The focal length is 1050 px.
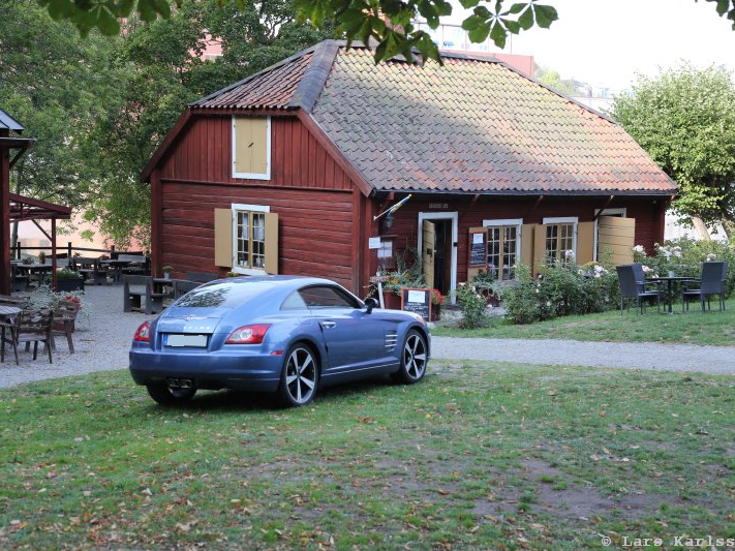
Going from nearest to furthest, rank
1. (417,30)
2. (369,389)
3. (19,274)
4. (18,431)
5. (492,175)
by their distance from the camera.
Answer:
(417,30)
(18,431)
(369,389)
(492,175)
(19,274)

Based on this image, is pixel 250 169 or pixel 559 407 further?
pixel 250 169

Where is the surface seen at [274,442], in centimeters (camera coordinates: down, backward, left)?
(137, -857, 76)

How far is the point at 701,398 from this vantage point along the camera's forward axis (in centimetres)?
1096

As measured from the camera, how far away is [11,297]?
64.0 ft

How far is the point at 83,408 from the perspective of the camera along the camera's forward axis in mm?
11002

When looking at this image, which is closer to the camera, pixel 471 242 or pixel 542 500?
pixel 542 500

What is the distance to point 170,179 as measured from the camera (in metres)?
28.4

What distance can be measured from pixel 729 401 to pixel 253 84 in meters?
18.5

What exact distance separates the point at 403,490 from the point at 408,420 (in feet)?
8.72

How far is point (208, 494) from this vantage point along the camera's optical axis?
683cm

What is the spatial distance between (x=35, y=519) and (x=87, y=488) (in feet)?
2.47

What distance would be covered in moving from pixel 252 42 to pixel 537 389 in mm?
26752

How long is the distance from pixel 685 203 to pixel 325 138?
19.3 m

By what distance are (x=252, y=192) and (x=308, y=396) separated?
51.3 feet

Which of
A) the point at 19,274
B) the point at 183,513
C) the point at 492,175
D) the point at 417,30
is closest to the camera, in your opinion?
the point at 183,513

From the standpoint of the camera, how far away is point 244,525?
6213 millimetres

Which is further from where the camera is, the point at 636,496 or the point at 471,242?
the point at 471,242

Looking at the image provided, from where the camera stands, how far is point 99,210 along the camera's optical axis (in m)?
41.3

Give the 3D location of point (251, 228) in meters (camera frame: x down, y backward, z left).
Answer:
(-1.16, -26.06, 2.89)

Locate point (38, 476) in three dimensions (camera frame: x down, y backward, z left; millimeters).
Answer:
(1441, -7498, 2362)

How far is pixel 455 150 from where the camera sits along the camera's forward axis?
2561cm

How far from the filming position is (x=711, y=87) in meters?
38.2
